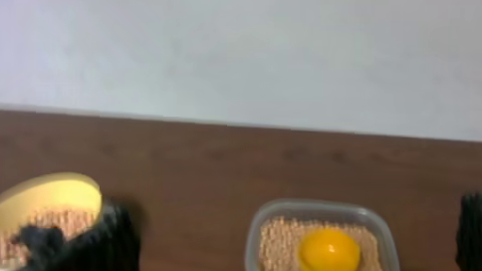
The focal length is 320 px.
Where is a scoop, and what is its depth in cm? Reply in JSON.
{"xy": [331, 255], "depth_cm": 35.1}
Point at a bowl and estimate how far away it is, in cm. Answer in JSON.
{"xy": [12, 201], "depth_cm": 36.0}
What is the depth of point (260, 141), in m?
0.62
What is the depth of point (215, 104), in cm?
64.1
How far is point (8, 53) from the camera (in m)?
0.60
